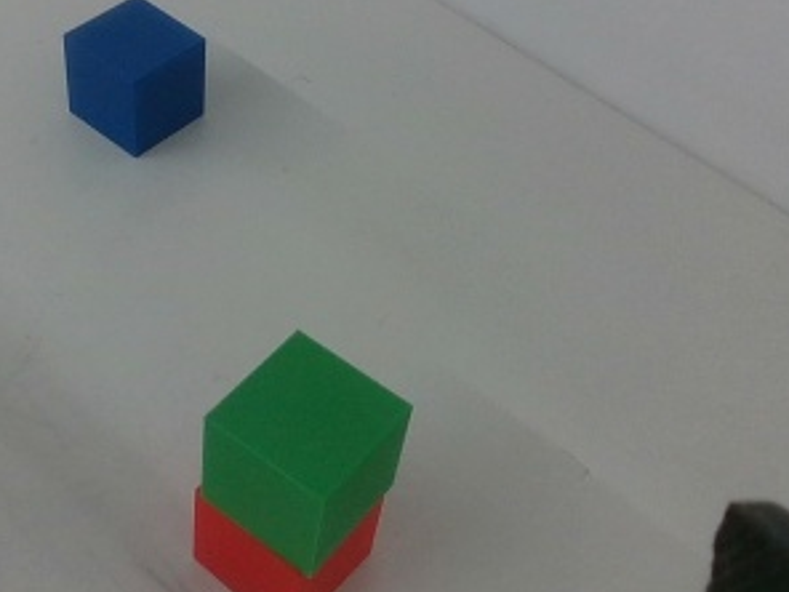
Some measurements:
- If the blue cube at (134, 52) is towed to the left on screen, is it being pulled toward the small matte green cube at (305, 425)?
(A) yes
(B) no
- B
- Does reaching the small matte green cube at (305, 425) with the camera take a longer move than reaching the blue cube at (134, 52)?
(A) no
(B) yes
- A
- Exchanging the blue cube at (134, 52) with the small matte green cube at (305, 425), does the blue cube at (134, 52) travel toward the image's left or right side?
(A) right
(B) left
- A
